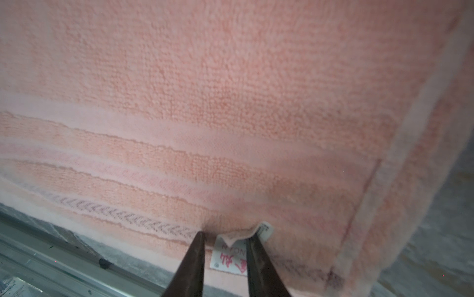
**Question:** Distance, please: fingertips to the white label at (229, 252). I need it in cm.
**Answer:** ~0.6 centimeters

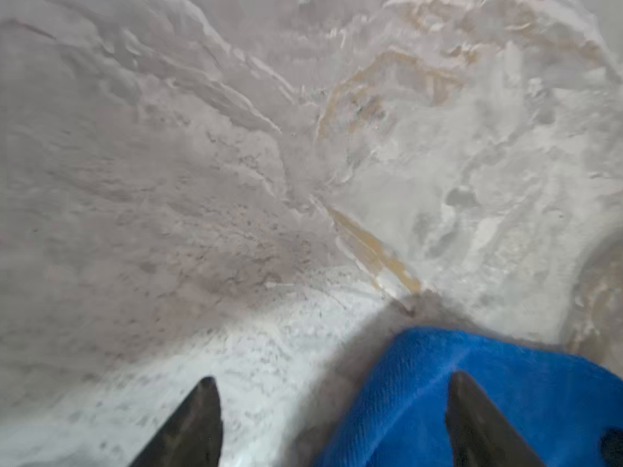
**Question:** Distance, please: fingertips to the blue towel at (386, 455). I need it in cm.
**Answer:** ~5.8 centimeters

